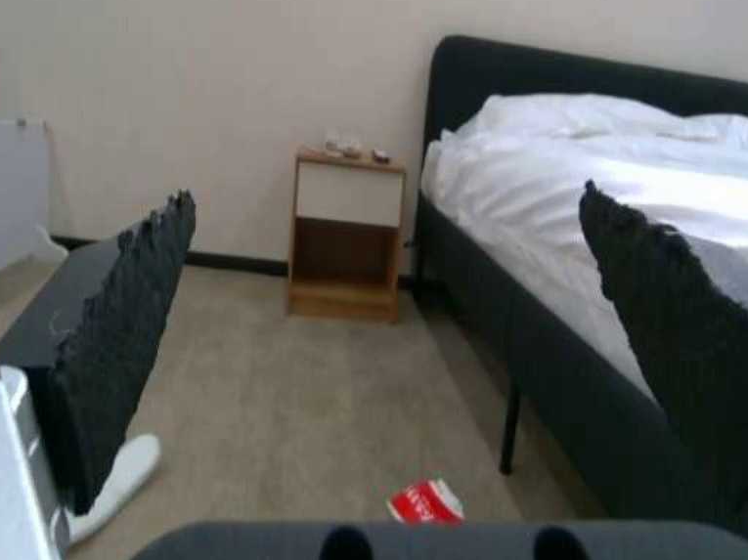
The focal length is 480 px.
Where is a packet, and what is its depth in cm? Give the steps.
Location: (426, 504)
Edge pixels: (388, 501), (460, 501)
Size in the image = 460 − 388 = 72 px
Physical size ≈ 14.5 cm
Distance = focal length × physical size ÷ size in the image = 480 × 14.5 ÷ 72 = 96.7 cm
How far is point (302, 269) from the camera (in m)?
1.80
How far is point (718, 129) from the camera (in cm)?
167.0
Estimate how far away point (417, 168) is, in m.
2.03
